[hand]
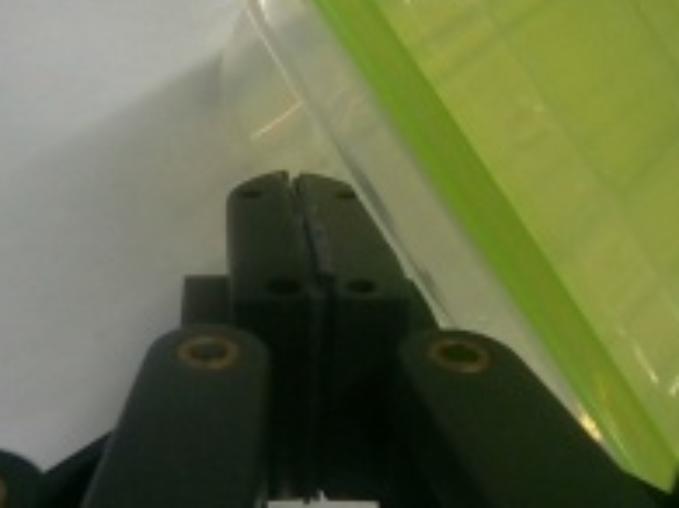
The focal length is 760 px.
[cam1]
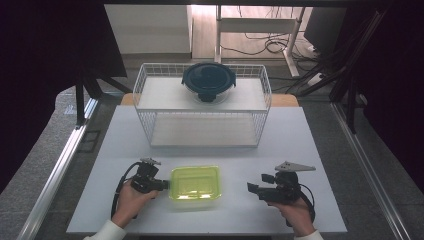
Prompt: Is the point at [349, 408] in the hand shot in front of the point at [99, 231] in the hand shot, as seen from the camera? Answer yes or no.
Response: yes

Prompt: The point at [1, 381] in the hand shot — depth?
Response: 99 mm

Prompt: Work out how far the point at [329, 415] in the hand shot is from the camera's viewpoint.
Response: 83 mm

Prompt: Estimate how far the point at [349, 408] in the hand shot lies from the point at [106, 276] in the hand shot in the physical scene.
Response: 46 mm

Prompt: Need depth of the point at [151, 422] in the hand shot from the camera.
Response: 64 mm

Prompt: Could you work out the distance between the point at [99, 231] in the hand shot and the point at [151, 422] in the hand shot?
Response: 54 mm

